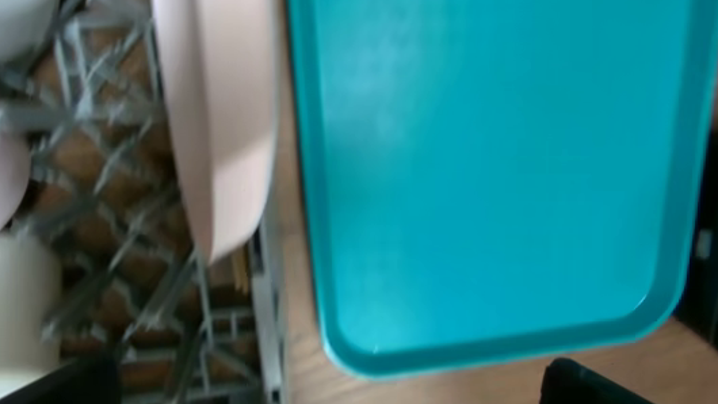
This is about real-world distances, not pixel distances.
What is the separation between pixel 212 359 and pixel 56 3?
24.5 cm

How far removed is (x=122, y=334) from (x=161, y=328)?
0.089 ft

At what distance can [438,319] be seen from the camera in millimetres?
355

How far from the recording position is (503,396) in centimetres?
38.7

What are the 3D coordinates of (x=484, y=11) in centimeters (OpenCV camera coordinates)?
(8.4, -12.8, 30.7)

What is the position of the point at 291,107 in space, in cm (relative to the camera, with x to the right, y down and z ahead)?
(-4.6, -6.3, 29.8)

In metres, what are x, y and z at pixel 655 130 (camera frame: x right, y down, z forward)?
(0.227, -0.054, 0.352)

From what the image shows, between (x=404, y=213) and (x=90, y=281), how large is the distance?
0.713 feet

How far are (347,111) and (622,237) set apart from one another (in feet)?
0.818

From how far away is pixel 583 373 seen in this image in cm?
8.5

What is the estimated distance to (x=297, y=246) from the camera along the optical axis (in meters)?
0.321

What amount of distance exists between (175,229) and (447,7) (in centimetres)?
23.7

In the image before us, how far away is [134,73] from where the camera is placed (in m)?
0.265

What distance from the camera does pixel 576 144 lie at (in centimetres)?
34.2

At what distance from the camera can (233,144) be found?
0.126 metres

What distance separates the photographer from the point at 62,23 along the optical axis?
24.7 centimetres

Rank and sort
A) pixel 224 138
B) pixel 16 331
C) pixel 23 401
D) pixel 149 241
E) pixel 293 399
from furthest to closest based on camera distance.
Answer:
1. pixel 293 399
2. pixel 149 241
3. pixel 16 331
4. pixel 224 138
5. pixel 23 401

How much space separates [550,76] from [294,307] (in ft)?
0.827

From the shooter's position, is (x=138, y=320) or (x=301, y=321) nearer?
(x=138, y=320)

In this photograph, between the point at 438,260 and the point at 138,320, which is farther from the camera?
the point at 438,260

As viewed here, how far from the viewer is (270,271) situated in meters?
0.229

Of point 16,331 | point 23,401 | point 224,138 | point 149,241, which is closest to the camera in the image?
point 23,401

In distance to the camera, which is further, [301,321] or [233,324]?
[301,321]
